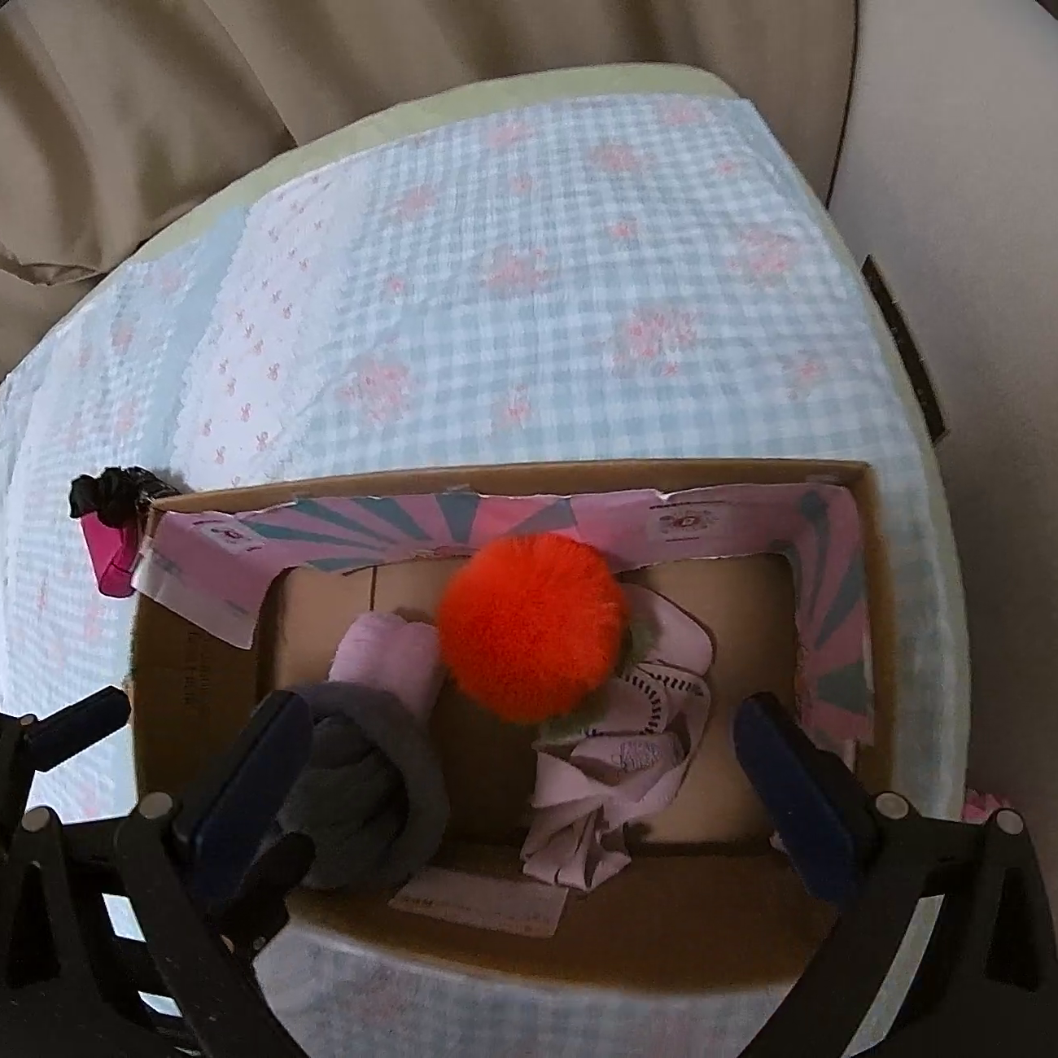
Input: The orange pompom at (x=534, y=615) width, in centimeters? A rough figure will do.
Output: 7 centimeters
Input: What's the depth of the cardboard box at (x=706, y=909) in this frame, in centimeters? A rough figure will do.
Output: 14 centimeters
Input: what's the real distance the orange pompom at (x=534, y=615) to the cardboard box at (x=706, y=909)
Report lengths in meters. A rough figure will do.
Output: 0.13 meters
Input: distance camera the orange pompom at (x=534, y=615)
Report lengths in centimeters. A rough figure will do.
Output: 17 centimeters
